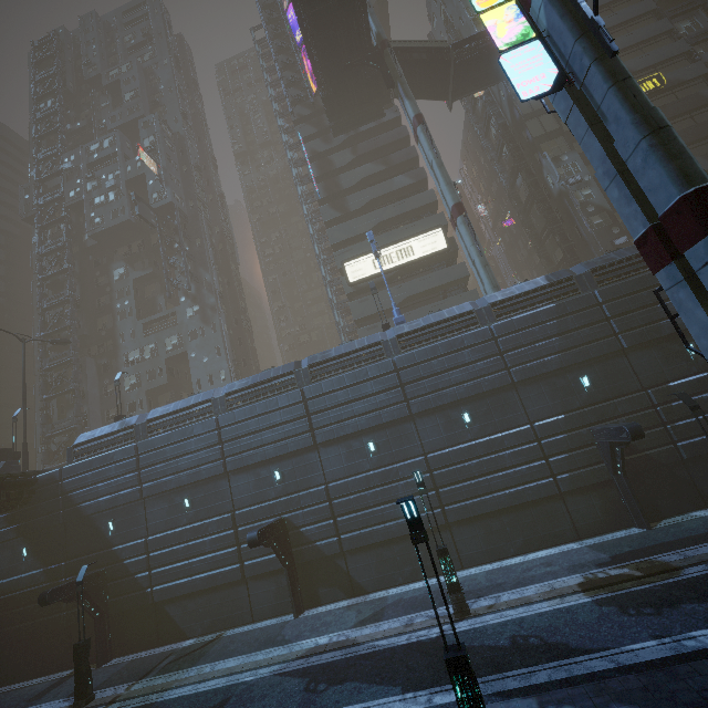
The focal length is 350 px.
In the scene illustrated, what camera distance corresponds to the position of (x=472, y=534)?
1869 centimetres

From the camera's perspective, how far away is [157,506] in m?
22.5

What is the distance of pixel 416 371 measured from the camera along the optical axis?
21094 mm

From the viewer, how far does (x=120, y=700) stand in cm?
1538

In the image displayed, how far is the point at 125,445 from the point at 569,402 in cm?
2805

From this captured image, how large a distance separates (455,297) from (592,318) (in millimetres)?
14709

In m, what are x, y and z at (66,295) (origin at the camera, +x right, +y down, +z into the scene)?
(-34.92, -7.06, 43.06)

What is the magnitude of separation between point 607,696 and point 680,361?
17.1 m

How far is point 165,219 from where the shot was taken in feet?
142

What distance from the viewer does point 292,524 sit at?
20.4 metres

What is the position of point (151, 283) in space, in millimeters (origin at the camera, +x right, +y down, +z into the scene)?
(-26629, -9215, 46438)

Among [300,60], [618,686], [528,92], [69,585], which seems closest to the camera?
[618,686]

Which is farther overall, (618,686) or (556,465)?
(556,465)

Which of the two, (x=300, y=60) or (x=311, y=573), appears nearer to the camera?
(x=311, y=573)

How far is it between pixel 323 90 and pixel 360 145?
6.60 metres

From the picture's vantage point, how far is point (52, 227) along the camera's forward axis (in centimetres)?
4828

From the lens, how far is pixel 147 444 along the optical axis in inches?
924

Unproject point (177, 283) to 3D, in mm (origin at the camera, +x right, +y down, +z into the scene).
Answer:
(-20374, -8111, 40875)

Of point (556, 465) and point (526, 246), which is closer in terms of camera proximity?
point (556, 465)

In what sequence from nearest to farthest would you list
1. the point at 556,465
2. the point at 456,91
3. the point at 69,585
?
the point at 556,465 < the point at 69,585 < the point at 456,91

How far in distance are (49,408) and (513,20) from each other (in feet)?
173

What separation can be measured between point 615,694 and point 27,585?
31584mm

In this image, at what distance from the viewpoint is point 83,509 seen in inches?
916
